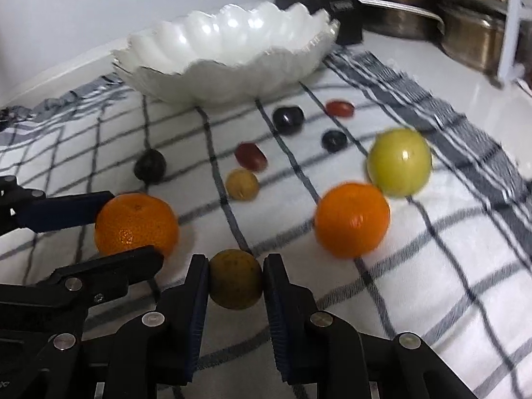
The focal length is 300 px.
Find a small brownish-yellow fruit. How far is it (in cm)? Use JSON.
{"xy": [235, 279], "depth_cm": 11.4}
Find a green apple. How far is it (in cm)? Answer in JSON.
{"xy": [399, 162], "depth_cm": 17.2}
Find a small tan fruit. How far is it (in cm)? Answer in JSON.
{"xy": [242, 184], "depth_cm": 20.4}
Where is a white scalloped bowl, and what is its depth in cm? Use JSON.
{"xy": [231, 53], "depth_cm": 42.3}
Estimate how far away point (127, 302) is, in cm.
16.5
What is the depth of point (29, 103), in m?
0.434
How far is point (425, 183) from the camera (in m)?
0.176
